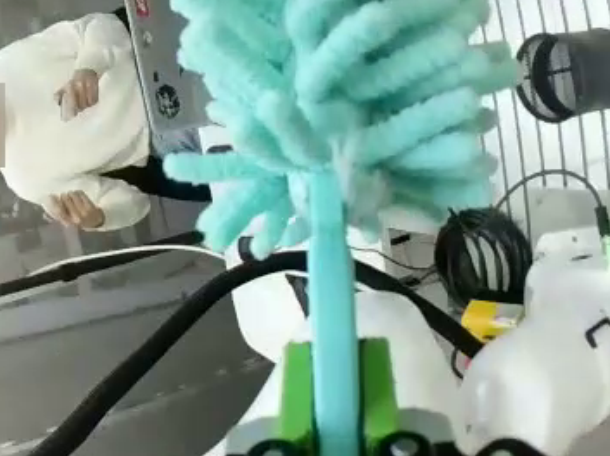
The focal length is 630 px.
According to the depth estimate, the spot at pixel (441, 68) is 13 cm from the camera.
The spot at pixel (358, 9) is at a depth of 12 cm.
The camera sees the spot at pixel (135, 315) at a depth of 266 cm.
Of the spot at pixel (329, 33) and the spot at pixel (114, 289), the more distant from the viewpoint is the spot at pixel (114, 289).
